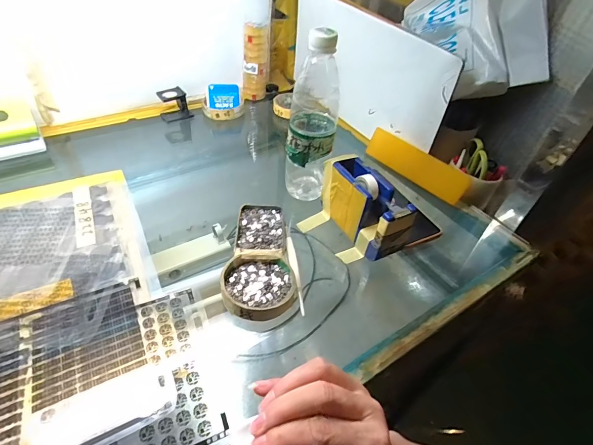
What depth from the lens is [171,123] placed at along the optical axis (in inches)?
27.17

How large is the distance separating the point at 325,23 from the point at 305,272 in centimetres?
48.7

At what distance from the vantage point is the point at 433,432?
1087 mm

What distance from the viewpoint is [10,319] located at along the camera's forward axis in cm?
34.5

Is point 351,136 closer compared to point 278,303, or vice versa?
point 278,303

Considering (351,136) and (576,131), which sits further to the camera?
(351,136)

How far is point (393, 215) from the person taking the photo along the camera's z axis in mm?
394

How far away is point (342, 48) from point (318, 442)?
0.657 meters

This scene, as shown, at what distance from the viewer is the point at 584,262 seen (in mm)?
1118

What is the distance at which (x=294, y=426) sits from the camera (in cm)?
20.9

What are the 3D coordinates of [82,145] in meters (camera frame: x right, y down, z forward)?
(-0.429, -0.155, 0.694)

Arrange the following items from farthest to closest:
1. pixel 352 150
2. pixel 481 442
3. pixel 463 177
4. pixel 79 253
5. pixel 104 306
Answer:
pixel 481 442, pixel 352 150, pixel 463 177, pixel 79 253, pixel 104 306

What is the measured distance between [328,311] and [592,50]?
20.33 inches

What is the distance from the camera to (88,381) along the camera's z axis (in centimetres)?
30.6

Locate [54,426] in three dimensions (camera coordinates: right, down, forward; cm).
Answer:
(-19.6, 16.6, 28.0)

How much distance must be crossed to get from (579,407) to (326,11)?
5.483ft

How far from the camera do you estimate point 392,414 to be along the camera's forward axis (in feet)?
3.677

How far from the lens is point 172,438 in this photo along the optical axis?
281 millimetres

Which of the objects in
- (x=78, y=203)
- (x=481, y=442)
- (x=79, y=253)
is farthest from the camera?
(x=481, y=442)

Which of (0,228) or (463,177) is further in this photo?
(463,177)

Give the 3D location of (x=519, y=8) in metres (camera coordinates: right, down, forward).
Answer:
(0.308, -0.297, 0.478)

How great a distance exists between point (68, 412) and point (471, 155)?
2.072 ft

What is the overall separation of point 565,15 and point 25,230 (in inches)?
29.87
